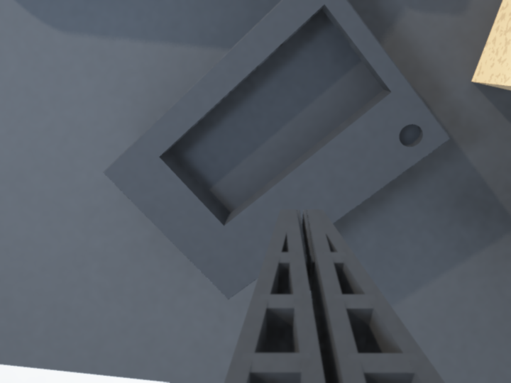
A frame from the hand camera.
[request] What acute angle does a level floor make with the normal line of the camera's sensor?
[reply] 71°
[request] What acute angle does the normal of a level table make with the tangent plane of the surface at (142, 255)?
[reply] 90°
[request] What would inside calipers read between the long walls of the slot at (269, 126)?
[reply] 0.041 meters
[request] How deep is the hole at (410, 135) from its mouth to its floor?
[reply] 0.004 meters
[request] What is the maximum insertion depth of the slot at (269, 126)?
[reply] 0.014 meters
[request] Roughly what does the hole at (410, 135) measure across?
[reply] 0.009 meters
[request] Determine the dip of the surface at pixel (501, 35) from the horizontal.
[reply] 90°
